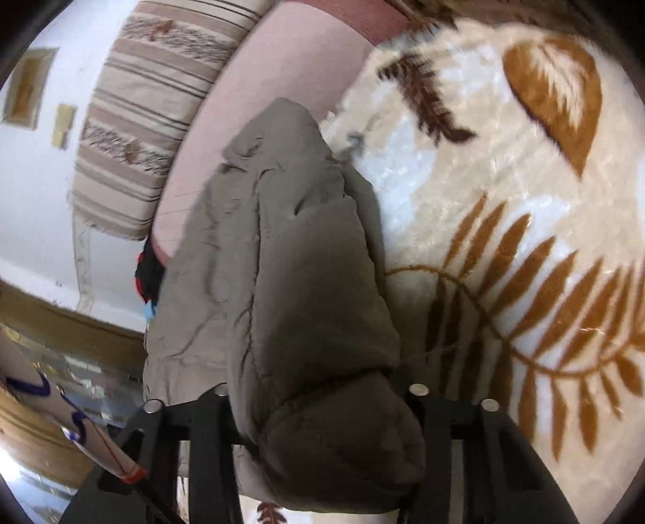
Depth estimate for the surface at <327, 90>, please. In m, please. 0.310
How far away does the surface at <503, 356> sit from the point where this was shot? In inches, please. 3.6
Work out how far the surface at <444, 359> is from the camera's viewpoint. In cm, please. 11.7
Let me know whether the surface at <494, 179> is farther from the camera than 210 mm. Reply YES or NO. NO.
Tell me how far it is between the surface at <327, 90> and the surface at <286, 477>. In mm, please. 438
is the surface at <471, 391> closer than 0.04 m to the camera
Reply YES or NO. NO.
